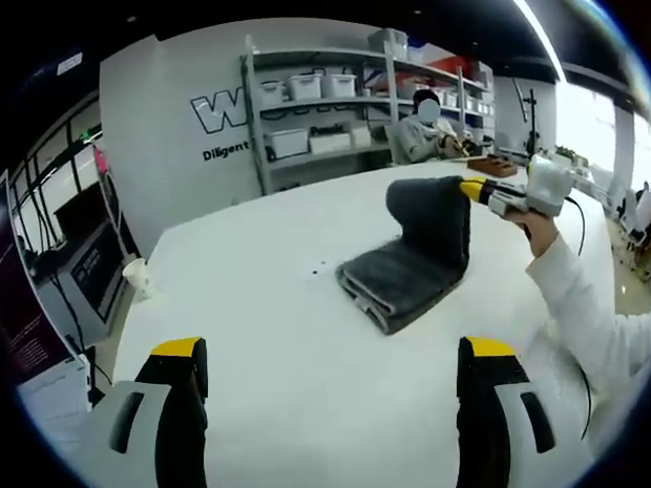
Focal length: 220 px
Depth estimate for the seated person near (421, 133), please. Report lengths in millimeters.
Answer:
Maybe 1444 mm.
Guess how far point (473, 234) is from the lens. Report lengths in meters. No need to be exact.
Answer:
The camera is 0.49 m from point (473, 234).
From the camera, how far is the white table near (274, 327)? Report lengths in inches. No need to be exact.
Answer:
It's roughly 13 in from the lens.
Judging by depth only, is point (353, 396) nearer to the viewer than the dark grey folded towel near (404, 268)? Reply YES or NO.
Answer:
YES
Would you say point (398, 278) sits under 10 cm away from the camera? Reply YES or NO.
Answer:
NO
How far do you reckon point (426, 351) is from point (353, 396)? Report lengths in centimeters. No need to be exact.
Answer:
They're about 12 cm apart.
